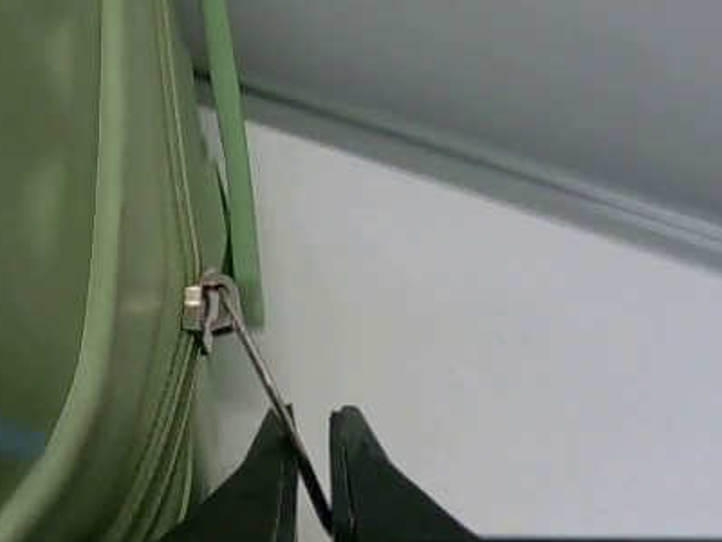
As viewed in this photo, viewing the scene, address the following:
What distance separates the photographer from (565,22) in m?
0.317

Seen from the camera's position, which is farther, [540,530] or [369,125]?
[369,125]

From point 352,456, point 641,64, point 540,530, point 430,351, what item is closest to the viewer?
point 352,456

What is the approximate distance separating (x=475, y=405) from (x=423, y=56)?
0.185 metres

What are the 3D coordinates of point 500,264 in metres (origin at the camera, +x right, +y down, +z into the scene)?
(0.056, -0.002, 0.291)

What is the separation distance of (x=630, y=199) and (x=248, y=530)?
0.935 feet

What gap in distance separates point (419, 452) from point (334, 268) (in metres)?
0.085

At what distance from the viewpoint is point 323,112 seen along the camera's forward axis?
1.233 ft

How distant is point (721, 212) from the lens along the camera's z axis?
330mm

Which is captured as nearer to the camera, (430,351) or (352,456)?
(352,456)

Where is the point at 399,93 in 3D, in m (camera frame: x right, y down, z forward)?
(0.019, -0.090, 0.372)

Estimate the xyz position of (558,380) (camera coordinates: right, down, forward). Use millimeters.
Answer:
(71, 40, 256)

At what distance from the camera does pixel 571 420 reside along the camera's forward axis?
0.805 ft

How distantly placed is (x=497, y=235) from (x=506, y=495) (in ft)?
0.378

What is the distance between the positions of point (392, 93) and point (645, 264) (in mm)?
155

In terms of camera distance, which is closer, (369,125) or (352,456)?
(352,456)

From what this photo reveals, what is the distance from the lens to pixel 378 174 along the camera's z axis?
12.71 inches

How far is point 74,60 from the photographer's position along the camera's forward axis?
207 millimetres

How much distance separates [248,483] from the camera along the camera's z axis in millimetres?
101

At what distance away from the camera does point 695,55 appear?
30.3 centimetres

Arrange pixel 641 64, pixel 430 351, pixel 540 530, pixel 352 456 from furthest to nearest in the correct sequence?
pixel 641 64 > pixel 430 351 > pixel 540 530 > pixel 352 456

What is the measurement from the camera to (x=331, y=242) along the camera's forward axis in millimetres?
295

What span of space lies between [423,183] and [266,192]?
70 millimetres
